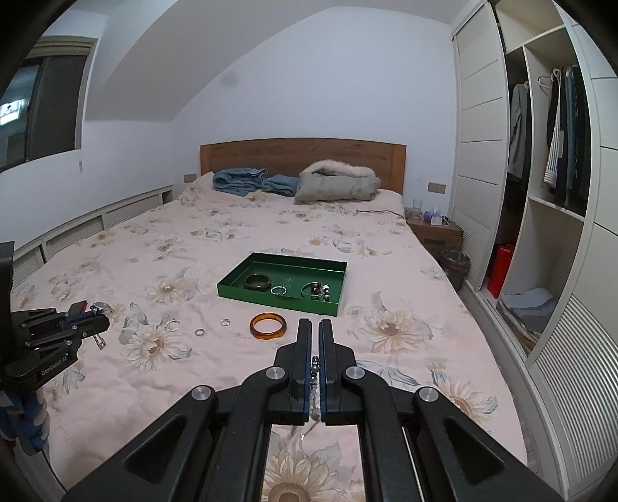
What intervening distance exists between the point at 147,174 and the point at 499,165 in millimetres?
2904

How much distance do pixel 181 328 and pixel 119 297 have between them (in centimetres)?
28.0

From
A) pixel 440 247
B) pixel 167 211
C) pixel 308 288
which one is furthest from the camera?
pixel 440 247

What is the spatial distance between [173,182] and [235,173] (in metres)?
1.08

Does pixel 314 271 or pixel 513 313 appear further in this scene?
pixel 513 313

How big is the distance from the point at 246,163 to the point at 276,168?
29.6 cm

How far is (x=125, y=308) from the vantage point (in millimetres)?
464

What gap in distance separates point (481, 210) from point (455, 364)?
144.3 centimetres

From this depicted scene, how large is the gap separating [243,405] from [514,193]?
1663 mm

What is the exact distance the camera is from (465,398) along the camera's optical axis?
0.940 ft

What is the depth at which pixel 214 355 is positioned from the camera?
15.26 inches

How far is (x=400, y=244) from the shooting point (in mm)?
956

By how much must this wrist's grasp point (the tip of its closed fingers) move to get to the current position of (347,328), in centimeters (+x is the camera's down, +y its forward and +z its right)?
(9.8, 34.4, 6.6)

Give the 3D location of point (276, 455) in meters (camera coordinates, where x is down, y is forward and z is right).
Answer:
(0.249, 0.231, -0.050)

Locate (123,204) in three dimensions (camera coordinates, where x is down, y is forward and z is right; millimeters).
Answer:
(-524, 1576, -1720)

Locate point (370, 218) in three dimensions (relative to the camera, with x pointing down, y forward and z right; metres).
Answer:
(-0.255, 1.327, 0.319)

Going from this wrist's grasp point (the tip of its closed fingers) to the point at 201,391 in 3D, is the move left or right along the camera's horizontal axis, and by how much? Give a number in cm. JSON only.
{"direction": "left", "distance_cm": 4.0}

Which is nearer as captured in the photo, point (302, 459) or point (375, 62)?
point (302, 459)

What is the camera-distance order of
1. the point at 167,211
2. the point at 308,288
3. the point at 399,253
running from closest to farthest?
the point at 308,288
the point at 399,253
the point at 167,211

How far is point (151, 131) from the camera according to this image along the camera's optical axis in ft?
5.48

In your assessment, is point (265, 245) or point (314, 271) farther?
point (265, 245)

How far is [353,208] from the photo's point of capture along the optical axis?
1451 millimetres

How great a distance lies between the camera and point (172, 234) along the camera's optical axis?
1.00 meters

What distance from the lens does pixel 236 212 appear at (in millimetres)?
1383

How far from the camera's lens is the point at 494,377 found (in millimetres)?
319

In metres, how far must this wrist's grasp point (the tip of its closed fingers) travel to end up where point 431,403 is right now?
0.08

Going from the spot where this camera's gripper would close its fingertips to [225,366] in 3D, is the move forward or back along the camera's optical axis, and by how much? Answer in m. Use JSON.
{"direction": "forward", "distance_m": 0.239}
